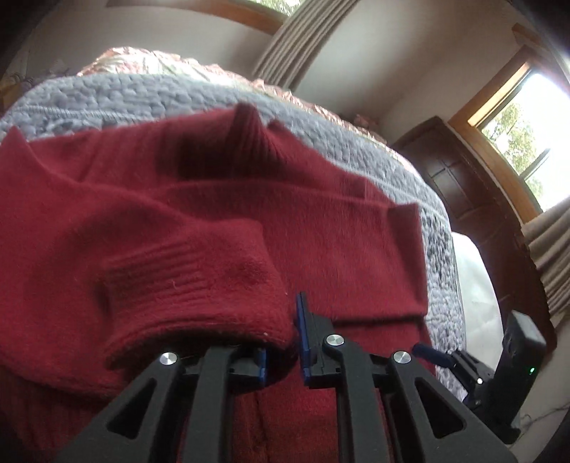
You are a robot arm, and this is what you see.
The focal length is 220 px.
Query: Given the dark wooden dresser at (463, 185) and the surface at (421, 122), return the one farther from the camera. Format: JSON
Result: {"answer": "surface at (421, 122)"}
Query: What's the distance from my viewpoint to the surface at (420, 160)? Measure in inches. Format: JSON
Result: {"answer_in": 56.1}
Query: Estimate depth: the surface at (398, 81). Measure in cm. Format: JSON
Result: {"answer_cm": 153.2}
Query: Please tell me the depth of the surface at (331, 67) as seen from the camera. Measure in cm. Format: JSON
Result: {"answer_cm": 139.3}
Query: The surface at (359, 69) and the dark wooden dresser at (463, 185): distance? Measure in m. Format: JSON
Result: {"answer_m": 1.333}
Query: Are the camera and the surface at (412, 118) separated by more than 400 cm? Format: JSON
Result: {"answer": false}
